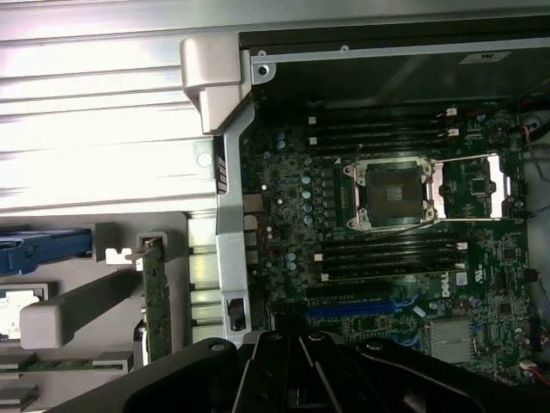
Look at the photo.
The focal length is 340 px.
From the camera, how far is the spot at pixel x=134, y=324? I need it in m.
0.367 m.
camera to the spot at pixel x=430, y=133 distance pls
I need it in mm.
350 mm.
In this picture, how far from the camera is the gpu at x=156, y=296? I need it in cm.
31.0 cm.
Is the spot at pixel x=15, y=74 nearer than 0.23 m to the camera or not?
No.
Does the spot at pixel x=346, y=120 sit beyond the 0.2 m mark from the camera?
Yes.
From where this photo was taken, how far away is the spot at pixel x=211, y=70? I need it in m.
0.200 m.
